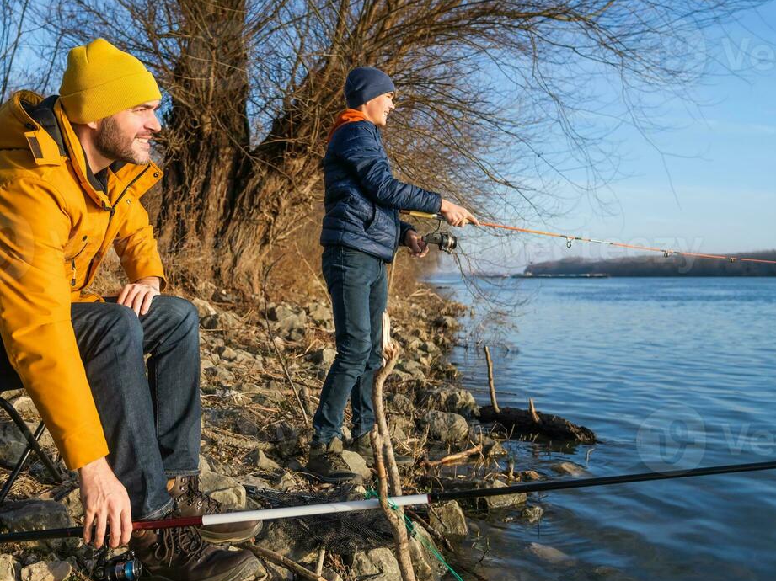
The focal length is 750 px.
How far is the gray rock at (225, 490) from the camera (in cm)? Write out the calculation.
Edge pixels: (201, 471), (246, 506)
Real span: about 23.2 cm
Apparent span = sqrt((246 - 201)^2 + (506 - 471)^2) = 57 px
Depth = focal length * real span / apparent span = 750 * 23.2 / 57 = 305.3 cm
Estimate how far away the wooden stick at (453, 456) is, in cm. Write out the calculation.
Edge pixels: (423, 466), (483, 447)
Real span: about 37.0 cm
Apparent span = sqrt((483 - 423)^2 + (466 - 447)^2) = 63 px
Depth = focal length * real span / apparent span = 750 * 37.0 / 63 = 440.5 cm
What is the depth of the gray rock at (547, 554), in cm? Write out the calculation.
Edge pixels: (529, 544), (572, 560)
Real span: about 21.5 cm
Apparent span = sqrt((572 - 529)^2 + (560 - 544)^2) = 46 px
Depth = focal length * real span / apparent span = 750 * 21.5 / 46 = 350.5 cm
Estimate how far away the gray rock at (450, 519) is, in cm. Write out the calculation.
Edge pixels: (428, 518), (466, 518)
Real span: about 18.0 cm
Apparent span = 466 - 428 = 38 px
Depth = focal length * real span / apparent span = 750 * 18.0 / 38 = 355.3 cm
